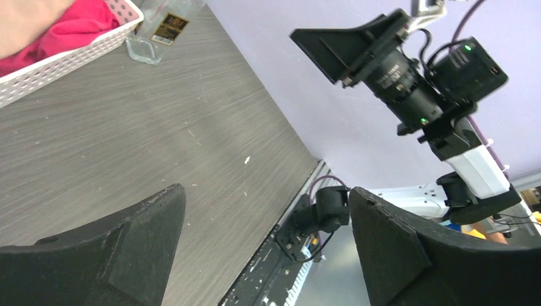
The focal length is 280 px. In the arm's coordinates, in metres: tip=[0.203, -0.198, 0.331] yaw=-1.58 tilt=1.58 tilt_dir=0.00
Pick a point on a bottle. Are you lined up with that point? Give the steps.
Bottle: pixel (170, 14)
Where the gripper would land if lowered straight down: (89, 296)
Error right in the image ≈ -0.076 m (measured in the arm's xy plane; from this camera angle, the point appears right of the landing spot)
Error up in the image ≈ 0.404 m
Image right, in the arm's axes = (cos(yaw), sin(yaw)) = (cos(-1.58), sin(-1.58)) = (-0.009, -1.000)
Image up, in the arm's axes = (-sin(yaw), cos(yaw)) = (1.000, -0.009)
Move = error right × image right + error up × image up = -0.076 × (-0.009, -1.000) + 0.404 × (1.000, -0.009) = (0.405, 0.072) m
Target = tip + move = (0.203, -0.198) + (0.405, 0.072) = (0.608, -0.126) m
Length of the move = √(0.405² + 0.072²) = 0.411 m
Lined up (within 0.02 m)? 0.411 ≥ 0.02, so no
